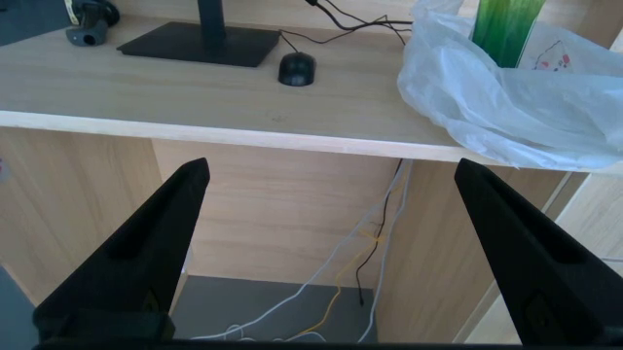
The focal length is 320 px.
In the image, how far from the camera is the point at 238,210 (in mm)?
1003

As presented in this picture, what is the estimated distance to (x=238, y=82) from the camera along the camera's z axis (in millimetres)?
426

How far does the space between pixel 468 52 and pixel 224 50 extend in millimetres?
365

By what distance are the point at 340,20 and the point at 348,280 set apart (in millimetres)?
862

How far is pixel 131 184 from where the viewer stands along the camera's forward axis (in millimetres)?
802

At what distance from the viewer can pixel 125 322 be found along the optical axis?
6.5 cm

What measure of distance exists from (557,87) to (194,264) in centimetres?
120.3

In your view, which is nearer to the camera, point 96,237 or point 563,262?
point 563,262

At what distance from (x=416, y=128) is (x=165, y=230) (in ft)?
1.035

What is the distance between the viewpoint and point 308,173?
898 mm

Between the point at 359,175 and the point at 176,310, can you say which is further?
the point at 176,310

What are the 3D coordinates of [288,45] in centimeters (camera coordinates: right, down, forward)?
(-3.7, -24.3, 56.0)

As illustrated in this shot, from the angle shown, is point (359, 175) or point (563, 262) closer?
point (563, 262)

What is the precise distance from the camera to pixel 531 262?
85 mm

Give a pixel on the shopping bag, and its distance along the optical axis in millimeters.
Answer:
(516, 88), 267 millimeters

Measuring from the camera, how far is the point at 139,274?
0.252ft

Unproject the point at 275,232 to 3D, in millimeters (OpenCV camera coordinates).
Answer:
(-111, 172, 1052)

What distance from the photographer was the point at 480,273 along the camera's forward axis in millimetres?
511
